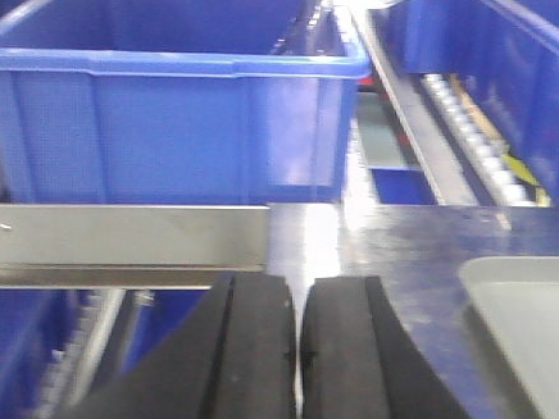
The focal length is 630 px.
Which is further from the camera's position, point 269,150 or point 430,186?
point 430,186

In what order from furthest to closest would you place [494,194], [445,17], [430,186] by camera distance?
1. [445,17]
2. [494,194]
3. [430,186]

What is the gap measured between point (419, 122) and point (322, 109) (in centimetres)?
26.0

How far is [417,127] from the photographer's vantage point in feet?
2.535

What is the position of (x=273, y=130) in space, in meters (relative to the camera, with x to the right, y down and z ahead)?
(-0.005, -0.073, 0.571)

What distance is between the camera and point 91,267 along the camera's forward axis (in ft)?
2.031

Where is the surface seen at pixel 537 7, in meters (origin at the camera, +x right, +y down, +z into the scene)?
(0.393, -0.309, 0.947)

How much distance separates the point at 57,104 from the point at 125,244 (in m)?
0.145

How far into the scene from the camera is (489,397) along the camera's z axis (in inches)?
13.49

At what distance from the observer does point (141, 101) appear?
0.549 metres

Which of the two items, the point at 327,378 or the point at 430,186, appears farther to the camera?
the point at 430,186

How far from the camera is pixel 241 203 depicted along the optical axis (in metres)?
0.611

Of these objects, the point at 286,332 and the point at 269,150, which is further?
the point at 269,150

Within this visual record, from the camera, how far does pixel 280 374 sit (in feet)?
0.302

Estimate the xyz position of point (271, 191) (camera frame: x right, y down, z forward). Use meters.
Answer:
(-0.008, -0.017, 0.606)

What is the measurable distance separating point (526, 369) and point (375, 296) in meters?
0.282

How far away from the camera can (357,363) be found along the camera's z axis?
3.62 inches

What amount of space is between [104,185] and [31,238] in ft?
0.288

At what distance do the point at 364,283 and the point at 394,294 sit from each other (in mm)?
330

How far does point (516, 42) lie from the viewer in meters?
0.748

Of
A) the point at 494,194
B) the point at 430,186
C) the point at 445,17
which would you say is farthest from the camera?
the point at 445,17

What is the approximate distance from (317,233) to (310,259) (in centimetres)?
4.7

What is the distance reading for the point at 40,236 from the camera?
60.4 cm
